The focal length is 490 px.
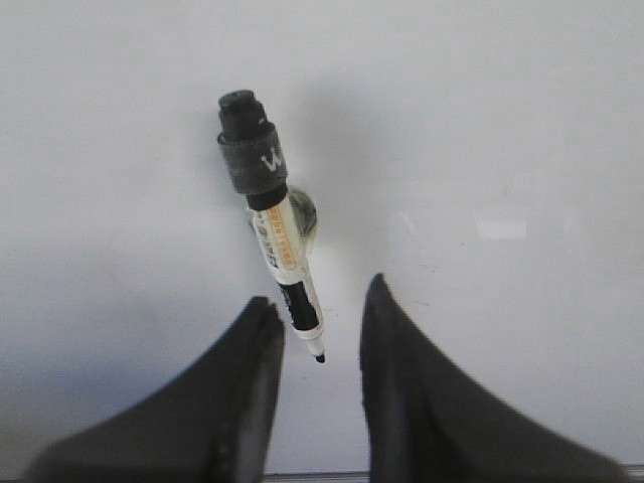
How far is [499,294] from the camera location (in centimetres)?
24.8

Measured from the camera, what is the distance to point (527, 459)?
6.2cm

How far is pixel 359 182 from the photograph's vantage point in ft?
0.69

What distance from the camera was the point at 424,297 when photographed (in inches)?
9.83

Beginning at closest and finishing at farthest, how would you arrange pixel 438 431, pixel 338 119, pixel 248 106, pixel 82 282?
pixel 438 431
pixel 248 106
pixel 338 119
pixel 82 282

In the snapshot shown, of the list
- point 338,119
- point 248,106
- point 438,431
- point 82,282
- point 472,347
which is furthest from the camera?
point 472,347

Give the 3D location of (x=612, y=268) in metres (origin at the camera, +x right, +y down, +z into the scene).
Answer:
(0.139, 0.023, 0.238)

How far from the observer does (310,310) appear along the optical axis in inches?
8.56

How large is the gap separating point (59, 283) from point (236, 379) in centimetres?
19.6

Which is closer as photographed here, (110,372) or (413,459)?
(413,459)

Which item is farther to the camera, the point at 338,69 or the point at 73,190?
the point at 73,190

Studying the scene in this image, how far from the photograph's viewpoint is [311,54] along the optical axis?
17.8 centimetres

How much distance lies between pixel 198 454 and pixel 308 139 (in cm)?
15.2

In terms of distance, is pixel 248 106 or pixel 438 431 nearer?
pixel 438 431

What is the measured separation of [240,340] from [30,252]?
0.18 m

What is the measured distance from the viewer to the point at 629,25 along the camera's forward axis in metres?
0.17

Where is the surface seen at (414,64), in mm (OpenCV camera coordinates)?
(33, -56, 181)

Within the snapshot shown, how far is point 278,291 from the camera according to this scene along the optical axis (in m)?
0.24

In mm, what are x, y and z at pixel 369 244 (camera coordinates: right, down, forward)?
(22, 12, 229)

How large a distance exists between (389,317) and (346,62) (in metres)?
0.11

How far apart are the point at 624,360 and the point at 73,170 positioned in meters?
0.30

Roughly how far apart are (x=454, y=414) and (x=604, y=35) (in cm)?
15.9

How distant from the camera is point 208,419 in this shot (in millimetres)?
68
